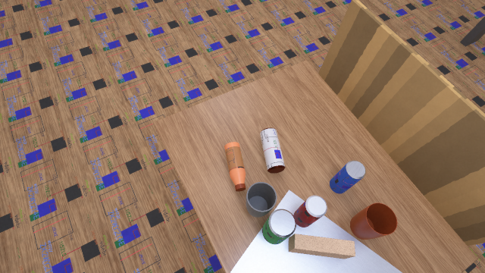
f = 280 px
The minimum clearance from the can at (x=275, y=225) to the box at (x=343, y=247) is 0.4 in.
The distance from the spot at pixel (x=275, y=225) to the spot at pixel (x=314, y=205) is 4.2 in.
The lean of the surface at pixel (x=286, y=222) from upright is 90°.
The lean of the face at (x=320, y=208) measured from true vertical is 89°.
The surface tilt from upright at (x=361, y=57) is 0°.
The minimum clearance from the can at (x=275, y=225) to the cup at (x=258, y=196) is 0.4 in.
